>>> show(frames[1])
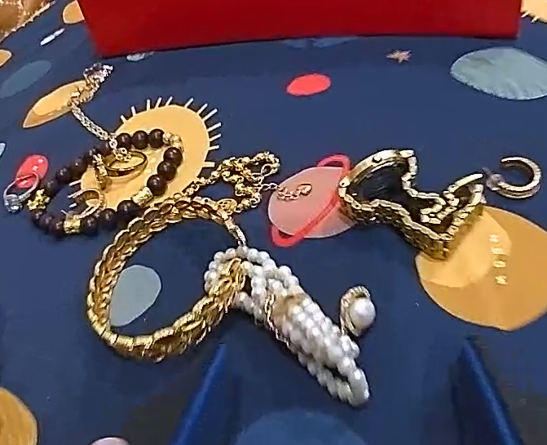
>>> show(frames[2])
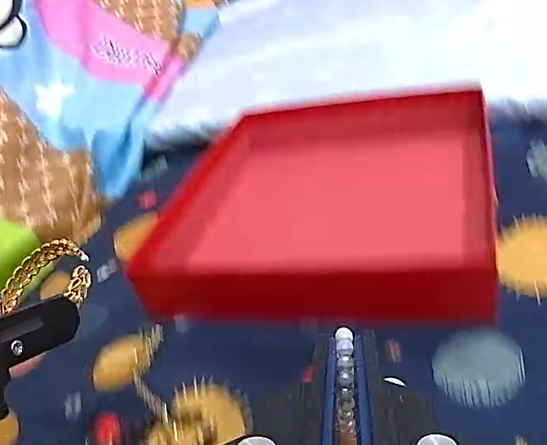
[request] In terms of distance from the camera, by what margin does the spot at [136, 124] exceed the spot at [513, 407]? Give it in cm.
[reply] 37.9 cm
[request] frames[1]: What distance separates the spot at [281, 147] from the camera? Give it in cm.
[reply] 19.9 cm
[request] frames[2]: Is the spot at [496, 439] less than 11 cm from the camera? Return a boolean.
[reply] False
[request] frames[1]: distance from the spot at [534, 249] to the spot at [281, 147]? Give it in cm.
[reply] 10.3 cm
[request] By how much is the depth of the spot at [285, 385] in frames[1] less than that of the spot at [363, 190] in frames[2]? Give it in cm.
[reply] 28.4 cm
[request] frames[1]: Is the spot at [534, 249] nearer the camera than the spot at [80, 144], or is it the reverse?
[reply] The spot at [534, 249]
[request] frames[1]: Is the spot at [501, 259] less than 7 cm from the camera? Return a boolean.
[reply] False
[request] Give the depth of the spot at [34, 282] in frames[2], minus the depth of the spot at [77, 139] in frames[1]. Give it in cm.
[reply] 22.8 cm
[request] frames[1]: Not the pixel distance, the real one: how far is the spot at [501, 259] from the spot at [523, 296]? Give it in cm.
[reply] 1.5 cm
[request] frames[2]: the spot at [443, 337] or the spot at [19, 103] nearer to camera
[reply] The spot at [443, 337]
